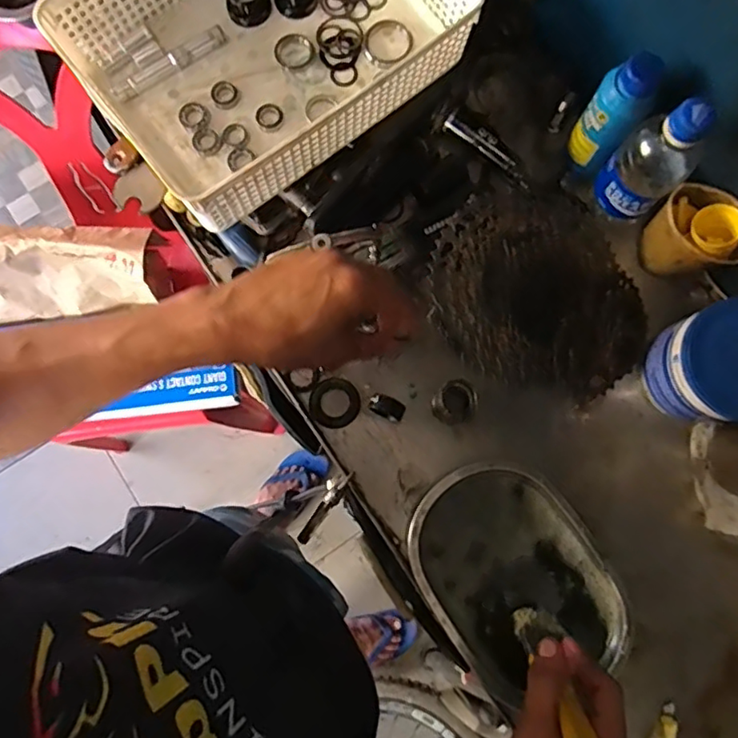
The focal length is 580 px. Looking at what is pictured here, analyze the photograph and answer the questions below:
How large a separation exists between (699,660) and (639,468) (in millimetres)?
181

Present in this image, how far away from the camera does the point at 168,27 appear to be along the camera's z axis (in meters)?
0.59

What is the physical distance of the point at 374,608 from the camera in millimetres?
1319

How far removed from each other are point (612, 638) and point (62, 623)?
0.45 meters

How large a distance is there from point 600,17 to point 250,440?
1144 millimetres

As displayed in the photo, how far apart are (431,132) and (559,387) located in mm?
290

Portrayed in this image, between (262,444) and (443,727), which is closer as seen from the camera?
(443,727)

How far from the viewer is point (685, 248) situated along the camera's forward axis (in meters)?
0.52

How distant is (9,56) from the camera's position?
4.898ft

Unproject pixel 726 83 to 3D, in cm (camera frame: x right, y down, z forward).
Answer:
(27.9, -22.3, 45.2)

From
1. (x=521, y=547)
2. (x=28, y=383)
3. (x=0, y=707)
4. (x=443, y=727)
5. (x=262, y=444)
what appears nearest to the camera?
(x=0, y=707)

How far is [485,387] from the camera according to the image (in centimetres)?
56.6

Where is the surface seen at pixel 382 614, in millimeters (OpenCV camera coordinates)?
(30, 556, 1309)

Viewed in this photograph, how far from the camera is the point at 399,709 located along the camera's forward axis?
3.867 feet

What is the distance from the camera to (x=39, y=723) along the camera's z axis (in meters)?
0.20

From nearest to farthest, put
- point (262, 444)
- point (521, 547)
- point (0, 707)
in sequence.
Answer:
point (0, 707)
point (521, 547)
point (262, 444)

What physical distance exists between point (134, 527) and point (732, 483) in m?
0.55

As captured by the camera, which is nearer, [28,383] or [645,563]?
[28,383]

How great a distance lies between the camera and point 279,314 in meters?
0.36

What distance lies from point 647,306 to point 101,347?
51.2cm

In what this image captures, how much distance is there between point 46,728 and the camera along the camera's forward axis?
20.3 cm

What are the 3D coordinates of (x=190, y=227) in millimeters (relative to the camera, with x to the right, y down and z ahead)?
(-183, -144, 590)

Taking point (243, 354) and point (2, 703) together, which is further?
point (243, 354)
